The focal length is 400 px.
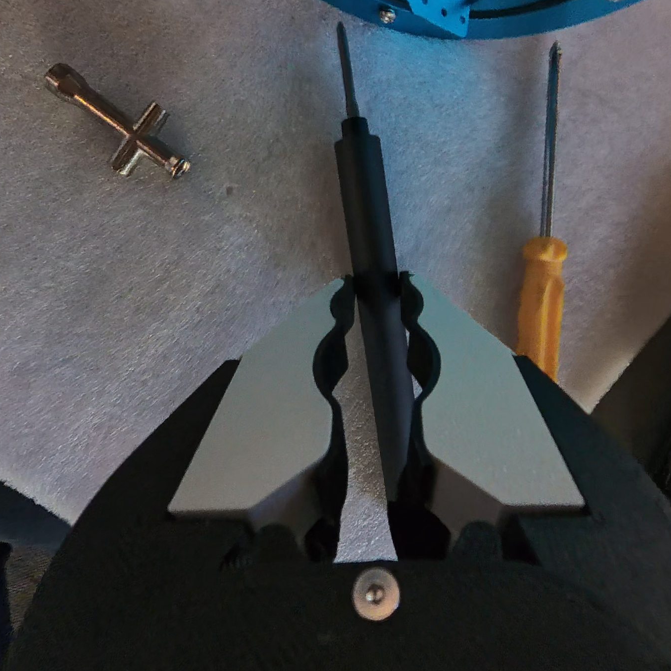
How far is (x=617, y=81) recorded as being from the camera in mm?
143

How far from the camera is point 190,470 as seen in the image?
2.95 inches

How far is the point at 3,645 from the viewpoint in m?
0.834

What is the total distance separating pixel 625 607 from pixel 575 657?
12 mm

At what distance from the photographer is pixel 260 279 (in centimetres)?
15.5

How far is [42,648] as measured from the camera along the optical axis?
0.056 metres

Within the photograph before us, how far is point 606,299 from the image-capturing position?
0.159 metres

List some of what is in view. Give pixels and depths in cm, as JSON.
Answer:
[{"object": "black screwdriver", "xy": [365, 199], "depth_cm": 13.7}]

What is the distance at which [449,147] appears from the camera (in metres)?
0.148

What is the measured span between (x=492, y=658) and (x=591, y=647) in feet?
0.038

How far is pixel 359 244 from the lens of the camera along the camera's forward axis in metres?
0.141

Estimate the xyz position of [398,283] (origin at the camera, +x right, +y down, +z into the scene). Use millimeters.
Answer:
(25, -20, 145)

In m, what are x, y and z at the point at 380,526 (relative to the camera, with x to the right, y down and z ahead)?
(0.021, 0.080, 0.173)

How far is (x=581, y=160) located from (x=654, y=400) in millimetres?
115
